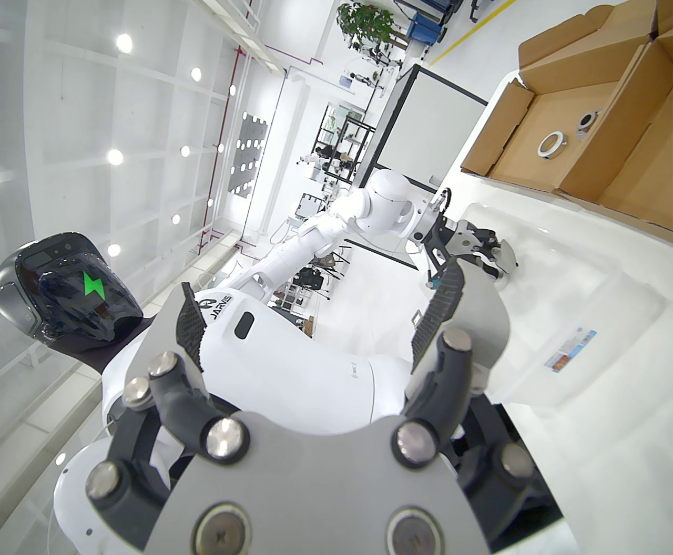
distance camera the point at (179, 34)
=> Around 3.74 meters.
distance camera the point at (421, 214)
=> Around 0.41 meters.
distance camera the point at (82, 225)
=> Around 3.51 meters.
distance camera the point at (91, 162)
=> Around 3.27 meters.
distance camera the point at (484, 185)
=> Around 0.59 meters.
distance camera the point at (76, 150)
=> Around 3.04 meters.
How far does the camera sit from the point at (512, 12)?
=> Around 2.04 meters.
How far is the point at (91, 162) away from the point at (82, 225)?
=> Around 0.90 meters.
